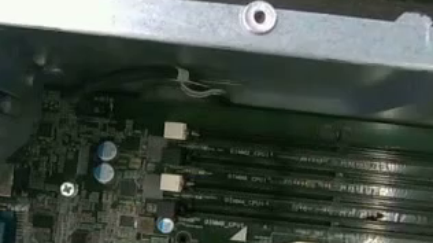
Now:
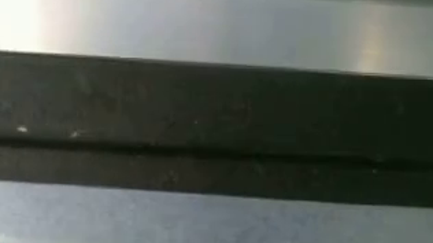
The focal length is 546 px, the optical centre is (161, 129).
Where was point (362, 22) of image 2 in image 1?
out of view
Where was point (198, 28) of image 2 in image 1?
out of view
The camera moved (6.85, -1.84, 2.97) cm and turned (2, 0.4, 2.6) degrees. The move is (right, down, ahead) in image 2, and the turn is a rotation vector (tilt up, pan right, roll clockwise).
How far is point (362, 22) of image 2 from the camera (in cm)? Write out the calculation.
Same point in image 1: out of view, so can't triangulate
Estimated depth ≈ 23.1 cm
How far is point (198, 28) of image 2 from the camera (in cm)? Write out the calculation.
Same point in image 1: out of view, so can't triangulate
Estimated depth ≈ 23.1 cm
